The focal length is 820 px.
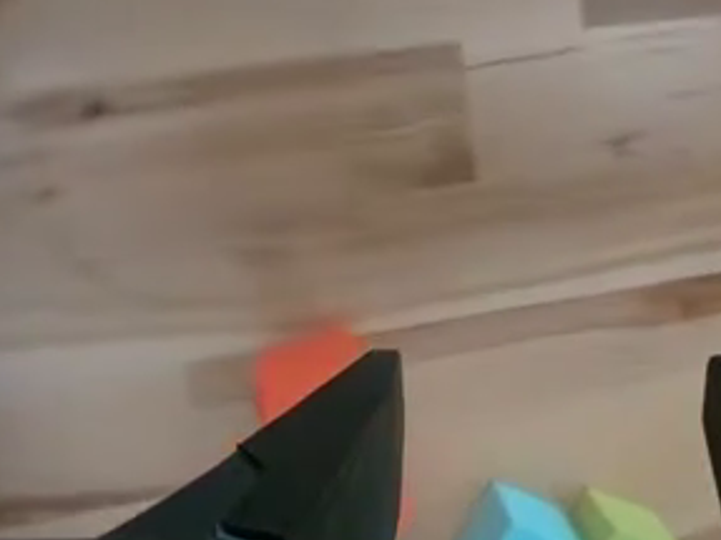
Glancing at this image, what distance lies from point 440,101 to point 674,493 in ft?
0.56

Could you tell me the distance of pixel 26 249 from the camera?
26.0 cm

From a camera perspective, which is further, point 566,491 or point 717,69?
point 566,491

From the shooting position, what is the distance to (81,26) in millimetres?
243

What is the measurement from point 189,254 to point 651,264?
0.15 metres

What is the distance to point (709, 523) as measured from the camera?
0.979ft

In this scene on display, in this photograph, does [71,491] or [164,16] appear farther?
[71,491]

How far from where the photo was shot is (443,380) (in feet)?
0.91

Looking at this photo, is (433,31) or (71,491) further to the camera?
(71,491)

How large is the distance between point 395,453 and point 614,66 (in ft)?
0.64

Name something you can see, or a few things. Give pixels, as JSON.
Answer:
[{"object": "red block", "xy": [302, 372]}]

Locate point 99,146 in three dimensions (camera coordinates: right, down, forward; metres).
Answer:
(-0.074, -0.036, 0.253)

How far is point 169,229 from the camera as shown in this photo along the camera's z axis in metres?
0.26

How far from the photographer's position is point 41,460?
0.910 feet

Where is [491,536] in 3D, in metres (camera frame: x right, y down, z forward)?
(0.045, 0.089, 0.271)

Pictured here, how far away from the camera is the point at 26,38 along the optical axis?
244 mm

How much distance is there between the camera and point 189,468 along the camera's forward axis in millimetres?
281

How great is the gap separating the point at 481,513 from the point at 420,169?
0.12 meters
